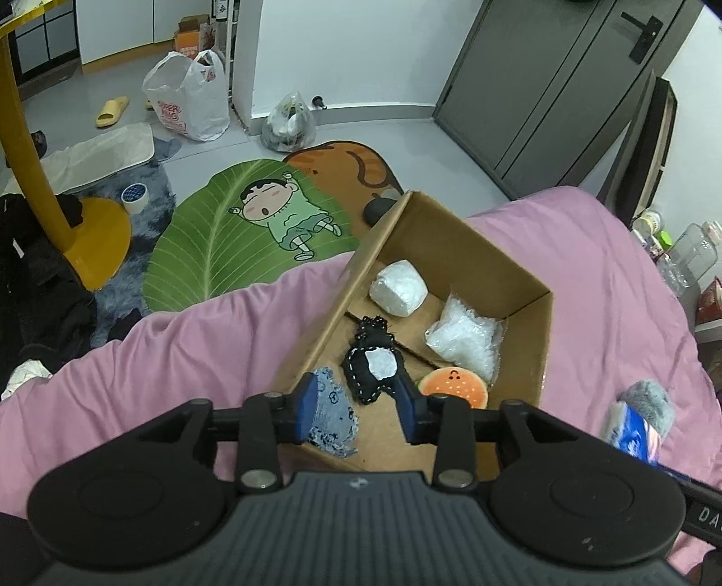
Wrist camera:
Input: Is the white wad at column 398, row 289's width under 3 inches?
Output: Yes
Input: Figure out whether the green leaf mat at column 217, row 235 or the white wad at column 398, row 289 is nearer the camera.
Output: The nearer one is the white wad.
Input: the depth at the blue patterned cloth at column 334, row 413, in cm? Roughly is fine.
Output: The depth is 22 centimetres.
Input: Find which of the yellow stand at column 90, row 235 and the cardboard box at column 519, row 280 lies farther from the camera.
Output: The yellow stand is the farther one.
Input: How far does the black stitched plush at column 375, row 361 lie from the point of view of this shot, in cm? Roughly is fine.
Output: The black stitched plush at column 375, row 361 sits about 26 centimetres away.
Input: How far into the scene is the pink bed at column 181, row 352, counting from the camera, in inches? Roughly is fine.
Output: 10 inches or so.
